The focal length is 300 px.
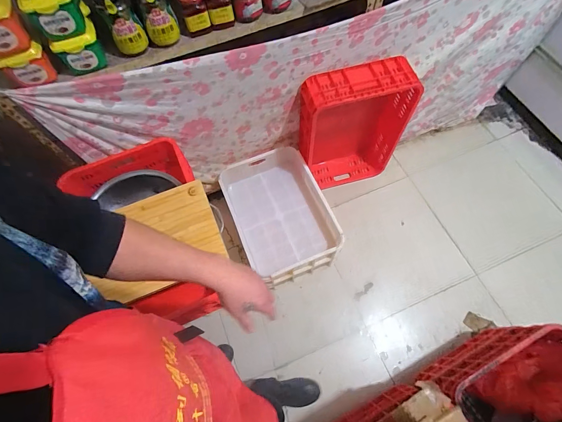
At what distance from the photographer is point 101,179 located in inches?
42.29

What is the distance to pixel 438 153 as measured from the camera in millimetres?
1698

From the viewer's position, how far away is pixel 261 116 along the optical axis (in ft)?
3.926

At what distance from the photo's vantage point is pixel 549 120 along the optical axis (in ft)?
5.378

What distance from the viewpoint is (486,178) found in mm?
1632

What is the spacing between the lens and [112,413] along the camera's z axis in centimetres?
21.4

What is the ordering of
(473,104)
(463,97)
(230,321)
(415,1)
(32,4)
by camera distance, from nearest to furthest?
(32,4) < (415,1) < (230,321) < (463,97) < (473,104)

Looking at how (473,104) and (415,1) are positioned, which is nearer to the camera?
(415,1)

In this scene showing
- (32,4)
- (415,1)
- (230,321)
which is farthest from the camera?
(230,321)

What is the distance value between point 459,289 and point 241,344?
101.4 cm

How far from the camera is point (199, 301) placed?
848mm

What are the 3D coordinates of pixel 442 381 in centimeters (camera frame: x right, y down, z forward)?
(53.2, 56.2, 96.7)

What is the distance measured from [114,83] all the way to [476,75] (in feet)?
5.040

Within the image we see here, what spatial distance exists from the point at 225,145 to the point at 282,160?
0.925 feet

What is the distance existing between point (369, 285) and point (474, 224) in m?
0.679

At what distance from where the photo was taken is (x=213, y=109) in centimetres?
107.8

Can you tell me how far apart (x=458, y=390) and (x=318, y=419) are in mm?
561

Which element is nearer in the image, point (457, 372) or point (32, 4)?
point (32, 4)

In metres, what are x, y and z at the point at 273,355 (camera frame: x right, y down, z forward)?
(-0.032, 0.627, 1.273)

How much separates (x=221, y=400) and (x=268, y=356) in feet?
2.565

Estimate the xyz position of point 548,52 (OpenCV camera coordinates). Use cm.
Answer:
(135.9, -80.2, 152.4)

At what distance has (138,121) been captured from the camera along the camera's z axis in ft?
3.289

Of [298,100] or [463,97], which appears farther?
[463,97]
